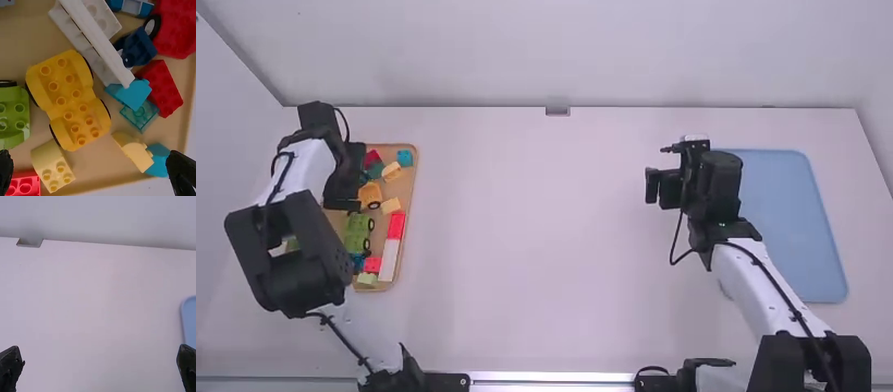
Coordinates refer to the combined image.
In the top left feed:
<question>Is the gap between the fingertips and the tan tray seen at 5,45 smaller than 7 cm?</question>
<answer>no</answer>
